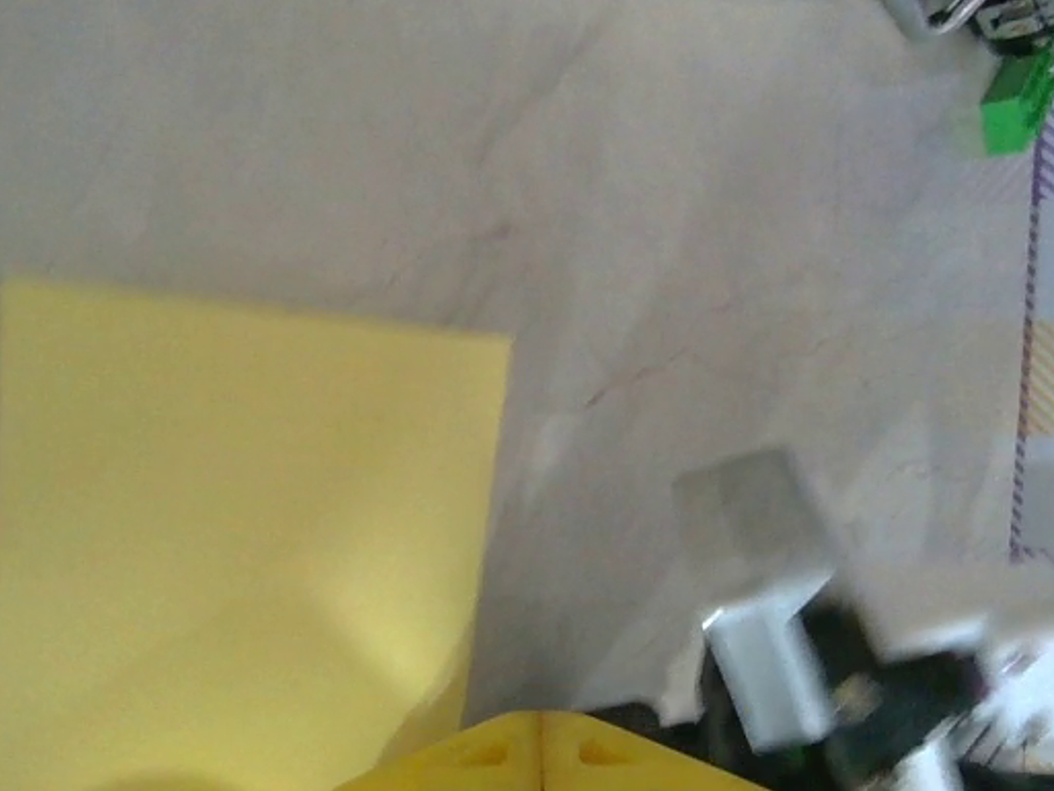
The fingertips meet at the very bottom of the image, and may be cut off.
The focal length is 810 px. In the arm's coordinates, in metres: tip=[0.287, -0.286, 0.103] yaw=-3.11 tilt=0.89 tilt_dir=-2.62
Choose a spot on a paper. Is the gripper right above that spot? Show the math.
Paper: pixel (218, 574)
Where the gripper would land: (203, 621)
Error right in the picture ≈ 0.003 m
Error up in the picture ≈ 0.009 m
Picture right, in the arm's axes = (cos(yaw), sin(yaw)) = (cos(-3.11), sin(-3.11)) = (-1.000, -0.032)
Picture up, in the arm's axes = (-sin(yaw), cos(yaw)) = (0.032, -1.000)
Move = error right × picture right + error up × picture up = 0.003 × (-1.000, -0.032) + 0.009 × (0.032, -1.000) = (-0.003, -0.009) m
Target = tip + move = (0.287, -0.286) + (-0.003, -0.009) = (0.284, -0.295) m
Length of the move = √((-0.003)² + (-0.009)²) = 0.009 m
Lined up (within 0.02 m)? 0.009 < 0.02, so yes
